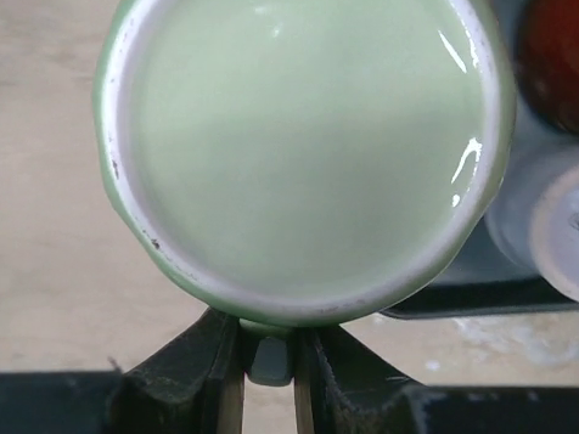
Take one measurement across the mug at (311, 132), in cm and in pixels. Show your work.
Actual size ≈ 7.4 cm
Edges: (97, 132), (511, 132)
Size in pixels = 511 − 97 = 414 px
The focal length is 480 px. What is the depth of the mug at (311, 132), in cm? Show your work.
Distance from the camera = focal length × actual size / size in pixels = 480 × 7.4 / 414 = 8.6 cm
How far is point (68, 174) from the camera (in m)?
0.400
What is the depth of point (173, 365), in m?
0.083
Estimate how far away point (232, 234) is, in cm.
9.1
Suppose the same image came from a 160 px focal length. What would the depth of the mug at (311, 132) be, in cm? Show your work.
Distance from the camera = focal length × actual size / size in pixels = 160 × 7.4 / 414 = 2.9 cm
